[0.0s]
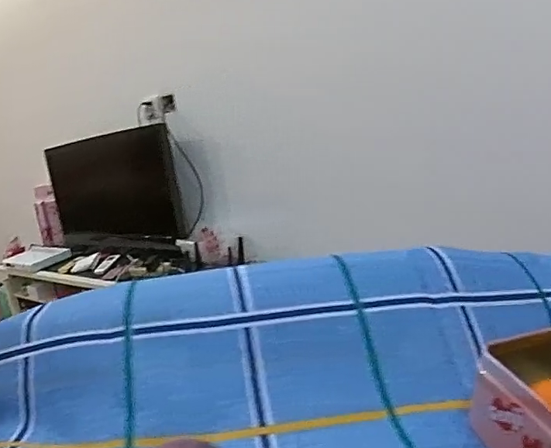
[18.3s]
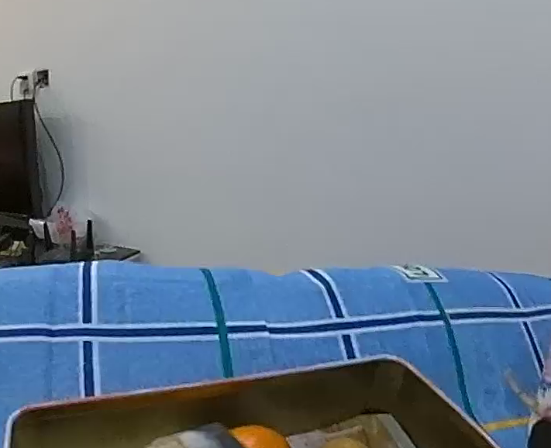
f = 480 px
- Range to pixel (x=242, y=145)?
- Around 1.333 metres
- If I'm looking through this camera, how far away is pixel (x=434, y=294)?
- Around 0.319 metres
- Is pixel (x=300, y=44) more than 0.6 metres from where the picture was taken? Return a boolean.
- True
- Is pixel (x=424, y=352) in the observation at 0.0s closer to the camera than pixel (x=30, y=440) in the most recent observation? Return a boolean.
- False
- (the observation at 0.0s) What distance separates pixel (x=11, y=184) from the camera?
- Around 2.594 metres
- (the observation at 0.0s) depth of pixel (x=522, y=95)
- Around 1.133 metres
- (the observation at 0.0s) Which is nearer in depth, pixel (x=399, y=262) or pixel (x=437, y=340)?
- Pixel (x=437, y=340)
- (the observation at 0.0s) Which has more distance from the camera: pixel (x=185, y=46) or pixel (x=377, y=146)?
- Pixel (x=185, y=46)
